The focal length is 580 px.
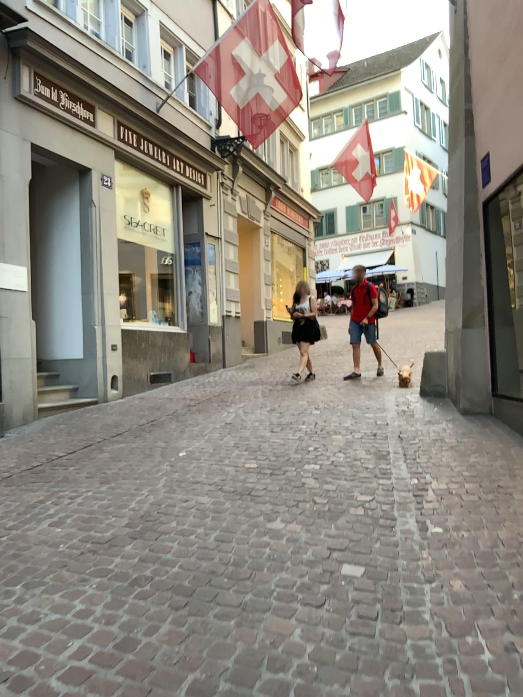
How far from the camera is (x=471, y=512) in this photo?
3221 mm

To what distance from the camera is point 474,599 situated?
7.75ft

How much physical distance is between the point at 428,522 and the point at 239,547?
3.35 feet

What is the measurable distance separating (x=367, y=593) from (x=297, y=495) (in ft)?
3.83

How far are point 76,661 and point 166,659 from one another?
0.99 feet

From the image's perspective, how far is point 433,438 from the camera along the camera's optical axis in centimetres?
471

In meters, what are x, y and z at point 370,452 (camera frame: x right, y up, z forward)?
(0.84, -0.84, 4.44)

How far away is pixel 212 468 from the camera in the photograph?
13.6 ft

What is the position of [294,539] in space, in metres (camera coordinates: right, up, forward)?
(0.17, -1.01, 2.97)

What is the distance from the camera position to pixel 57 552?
2.85m

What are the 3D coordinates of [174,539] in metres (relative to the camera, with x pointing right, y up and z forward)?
(-0.44, -1.01, 2.98)

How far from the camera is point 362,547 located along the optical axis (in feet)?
9.40

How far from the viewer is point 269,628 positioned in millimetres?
2188

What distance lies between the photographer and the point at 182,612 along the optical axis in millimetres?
2291

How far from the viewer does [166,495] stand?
3.61 metres
